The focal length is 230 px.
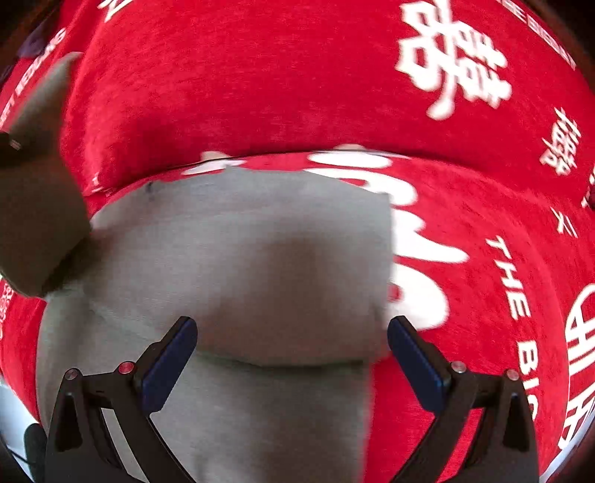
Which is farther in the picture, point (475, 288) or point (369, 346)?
point (475, 288)

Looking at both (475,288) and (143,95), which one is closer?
(475,288)

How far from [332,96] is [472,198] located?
0.21 m

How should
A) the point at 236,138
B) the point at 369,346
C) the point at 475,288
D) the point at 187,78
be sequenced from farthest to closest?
the point at 236,138 → the point at 187,78 → the point at 475,288 → the point at 369,346

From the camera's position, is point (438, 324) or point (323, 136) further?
point (323, 136)

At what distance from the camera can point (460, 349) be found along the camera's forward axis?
0.413 ft

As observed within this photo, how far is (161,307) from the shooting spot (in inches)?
6.48

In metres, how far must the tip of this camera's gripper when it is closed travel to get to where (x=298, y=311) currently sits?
0.02

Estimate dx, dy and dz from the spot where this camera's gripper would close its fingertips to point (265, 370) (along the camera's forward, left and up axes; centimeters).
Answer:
(0.3, 1.8, -3.9)

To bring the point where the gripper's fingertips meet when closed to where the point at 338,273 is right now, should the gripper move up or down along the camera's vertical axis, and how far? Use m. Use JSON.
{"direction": "up", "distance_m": 0.022}

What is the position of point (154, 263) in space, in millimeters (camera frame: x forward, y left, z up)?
(193, 133, -10)

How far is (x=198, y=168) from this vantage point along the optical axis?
0.31 m

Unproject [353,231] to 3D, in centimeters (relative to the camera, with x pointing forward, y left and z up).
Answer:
(18.5, -5.1, 1.8)

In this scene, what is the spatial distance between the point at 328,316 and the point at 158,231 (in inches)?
7.74

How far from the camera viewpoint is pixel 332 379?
124 millimetres

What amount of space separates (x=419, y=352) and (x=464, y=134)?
0.997 ft

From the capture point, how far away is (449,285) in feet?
0.52

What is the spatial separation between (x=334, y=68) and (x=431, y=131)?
0.479ft

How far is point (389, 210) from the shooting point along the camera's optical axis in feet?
0.63

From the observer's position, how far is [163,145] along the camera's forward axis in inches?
10.34

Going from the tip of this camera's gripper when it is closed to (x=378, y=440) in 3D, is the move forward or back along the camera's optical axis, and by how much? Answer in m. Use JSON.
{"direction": "back", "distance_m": 0.028}

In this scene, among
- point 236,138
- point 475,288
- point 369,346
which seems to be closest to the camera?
point 369,346

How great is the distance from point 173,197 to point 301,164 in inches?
6.71

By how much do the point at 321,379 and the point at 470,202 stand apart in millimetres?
261

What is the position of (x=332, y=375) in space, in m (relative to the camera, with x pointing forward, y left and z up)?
(0.125, -0.025, -0.075)

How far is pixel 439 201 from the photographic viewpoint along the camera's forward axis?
21.7 centimetres

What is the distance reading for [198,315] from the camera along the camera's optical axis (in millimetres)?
158
